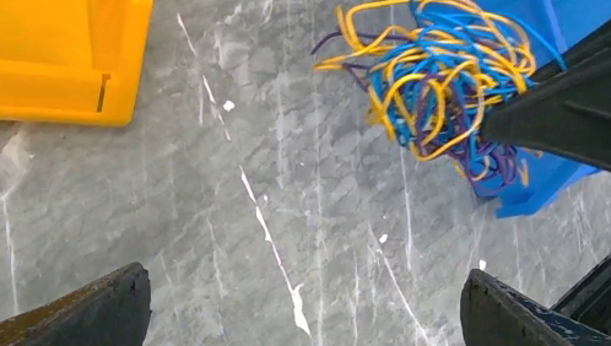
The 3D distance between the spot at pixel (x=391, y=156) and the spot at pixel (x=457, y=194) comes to 3 inches.
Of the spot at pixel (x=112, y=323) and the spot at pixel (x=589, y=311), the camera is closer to the spot at pixel (x=112, y=323).
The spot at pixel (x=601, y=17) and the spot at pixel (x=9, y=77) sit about 17 inches from each other.
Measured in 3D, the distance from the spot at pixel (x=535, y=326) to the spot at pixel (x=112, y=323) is 4 inches.
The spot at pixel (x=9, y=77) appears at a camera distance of 9 inches.
